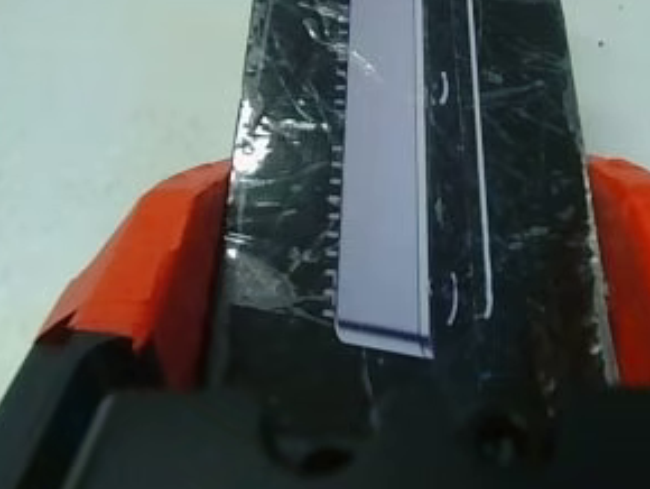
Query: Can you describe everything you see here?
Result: A dark object with a shiny, scuffed surface fills the middle of the view, with a pale bluish strip and some thin white marks running along it. Orange-red parts of your gripper sit on either side, and black parts of it cover the bottom. The background is a plain, light surface.
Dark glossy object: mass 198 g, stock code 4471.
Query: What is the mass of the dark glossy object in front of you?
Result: The dark glossy object has a mass of 198 g.
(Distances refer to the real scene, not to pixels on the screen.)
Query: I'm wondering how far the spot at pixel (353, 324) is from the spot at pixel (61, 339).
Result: 3.8 cm or so.
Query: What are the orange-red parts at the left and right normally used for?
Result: They are gripper fingers, normally used for grasping and holding objects.
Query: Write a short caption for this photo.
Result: A dark, glossy object with a pale strip, seen up close against a light surface.
